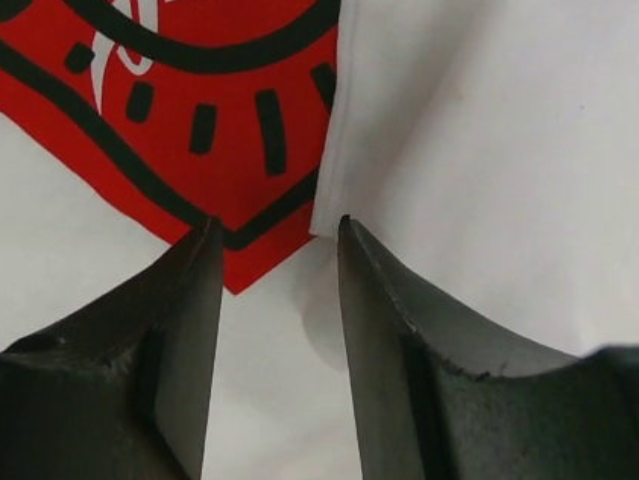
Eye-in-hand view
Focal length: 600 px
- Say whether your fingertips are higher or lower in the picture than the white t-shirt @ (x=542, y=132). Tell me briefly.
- In the picture, the fingertips appear lower than the white t-shirt @ (x=542, y=132).
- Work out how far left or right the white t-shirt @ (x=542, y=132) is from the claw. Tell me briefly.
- It's 0.073 meters right.
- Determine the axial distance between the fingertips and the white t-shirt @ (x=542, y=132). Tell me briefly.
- Approx. 0.029 meters.
